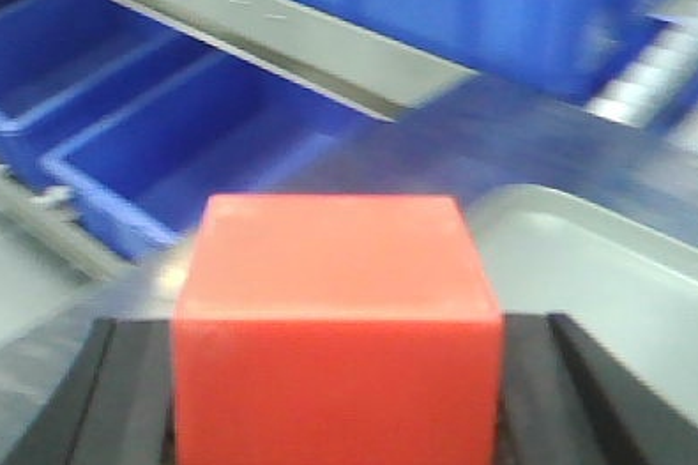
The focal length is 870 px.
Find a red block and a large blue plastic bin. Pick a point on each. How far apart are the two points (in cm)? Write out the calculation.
Red block: pixel (338, 322), depth ≈ 8.5 cm
Large blue plastic bin: pixel (29, 78), depth ≈ 175.7 cm
Offset in the image plane ≈ 61.7 cm
Depth offset = 175.7 − 8.5 = 167.2 cm
Distance = √(offset in the image plane² + depth offset²) = √(61.7² + 167.2²) = 178.2 cm
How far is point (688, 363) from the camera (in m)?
0.44
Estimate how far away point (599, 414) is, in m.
0.09
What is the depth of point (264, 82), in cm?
158.4
